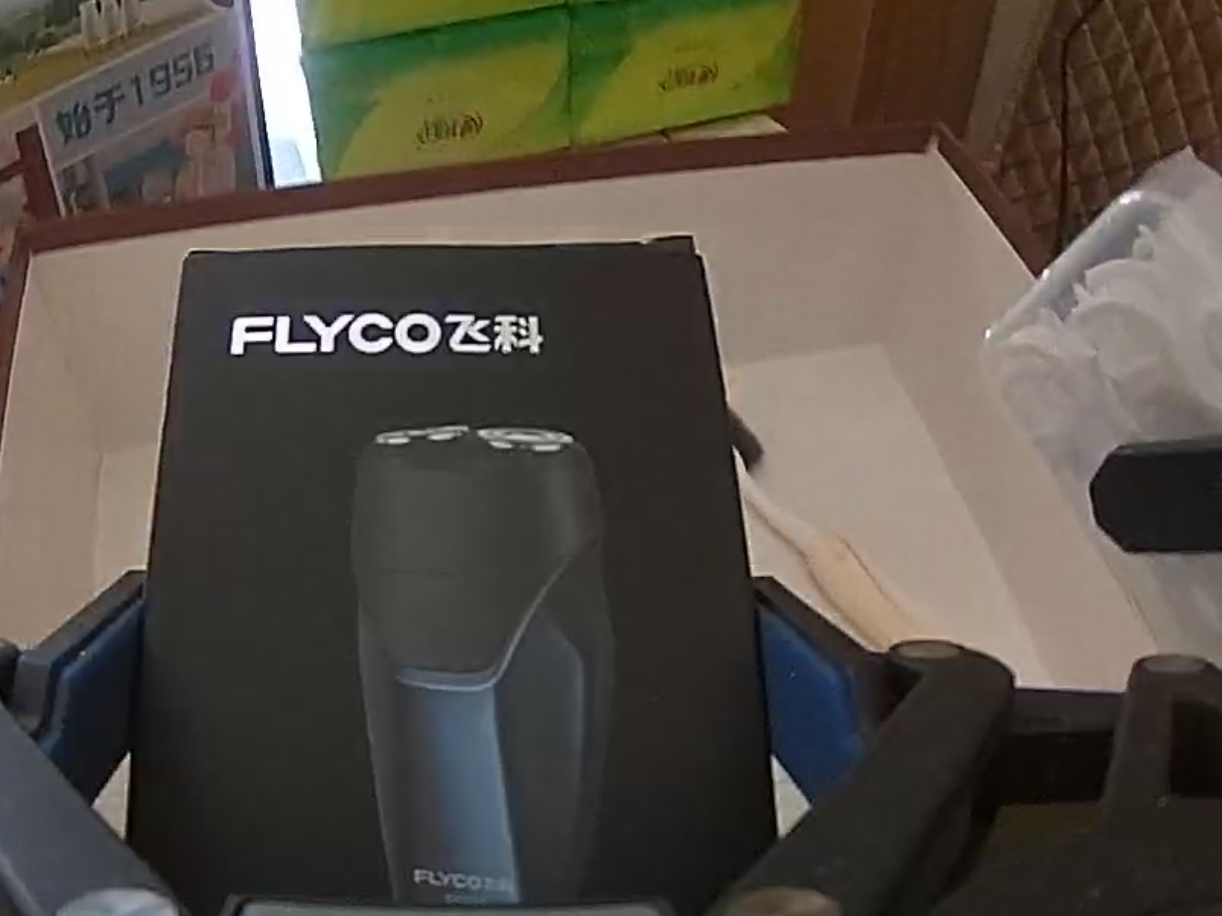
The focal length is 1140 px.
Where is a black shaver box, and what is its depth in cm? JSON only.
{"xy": [454, 594], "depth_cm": 13.4}
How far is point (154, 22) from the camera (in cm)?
43.4
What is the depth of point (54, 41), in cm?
40.3
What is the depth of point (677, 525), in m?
0.140
